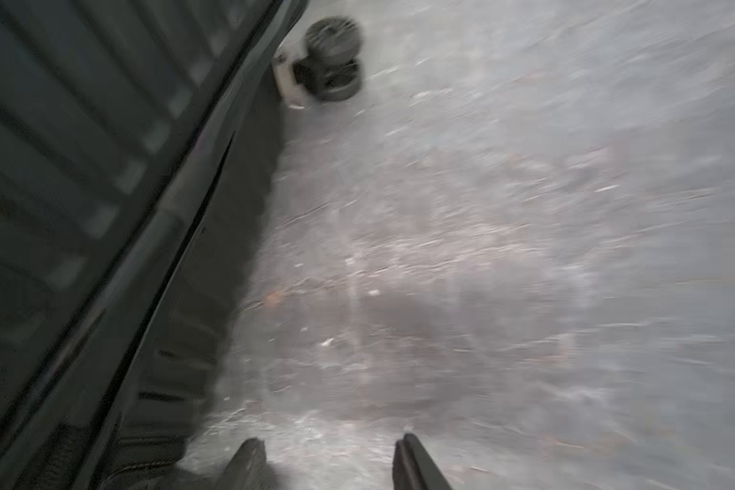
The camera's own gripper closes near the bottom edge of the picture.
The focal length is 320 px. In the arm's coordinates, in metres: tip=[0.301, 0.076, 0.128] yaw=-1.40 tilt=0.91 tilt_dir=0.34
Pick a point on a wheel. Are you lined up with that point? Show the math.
Wheel: at (332, 37)
Going straight down, the gripper lands at: (372, 451)
Gap right in the image ≈ -0.016 m
Gap up in the image ≈ 0.313 m
Image right, in the arm's axes = (cos(yaw), sin(yaw)) = (cos(-1.40), sin(-1.40)) = (0.170, -0.985)
Image up, in the arm's axes = (-sin(yaw), cos(yaw)) = (0.985, 0.170)
Move = gap right × image right + gap up × image up = -0.016 × (0.170, -0.985) + 0.313 × (0.985, 0.170) = (0.306, 0.069) m
New position = tip + move = (0.301, 0.076) + (0.306, 0.069) = (0.607, 0.145) m
Length of the move = √(0.306² + 0.069²) = 0.314 m
Lined up (within 0.02 m)? 0.314 ≥ 0.02, so no
